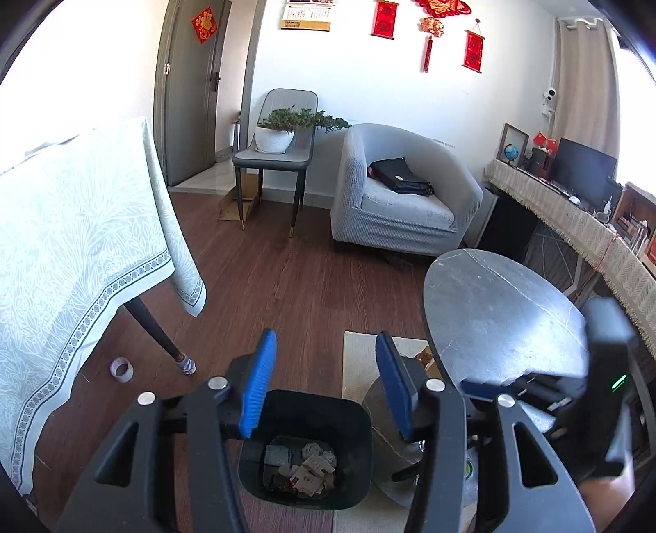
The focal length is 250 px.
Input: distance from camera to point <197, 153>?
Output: 207.4 cm, roughly.
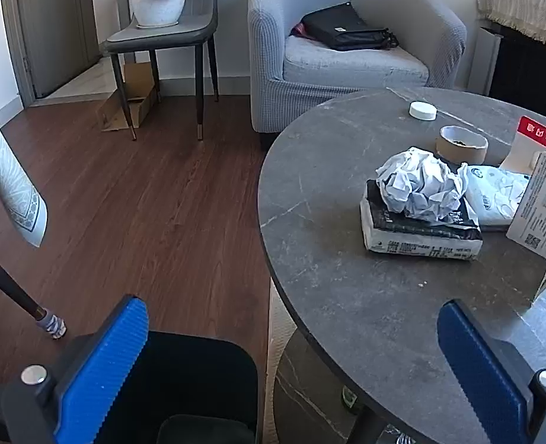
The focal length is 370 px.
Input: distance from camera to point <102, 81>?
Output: 202.1 cm, roughly.
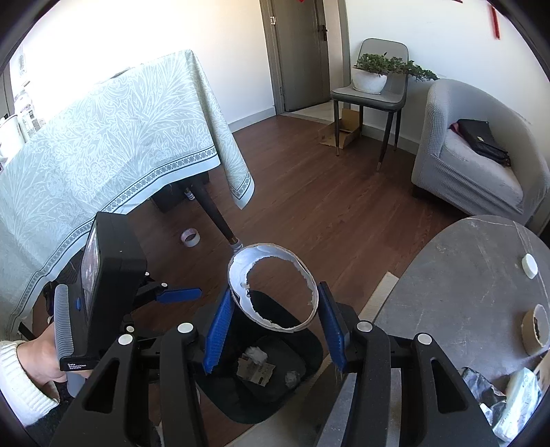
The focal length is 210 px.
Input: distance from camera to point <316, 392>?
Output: 37.1 cm, roughly.
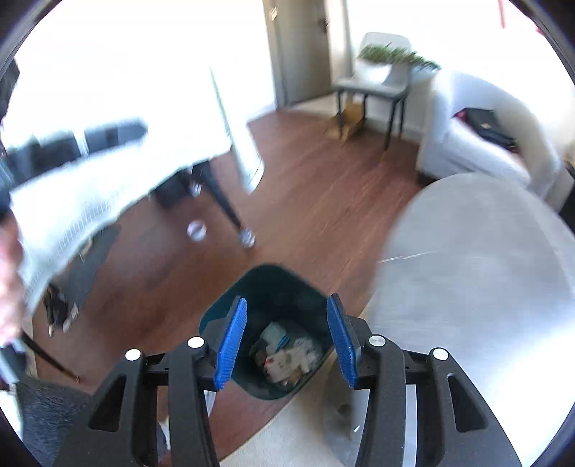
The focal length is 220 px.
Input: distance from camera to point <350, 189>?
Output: 101.5 cm, roughly.
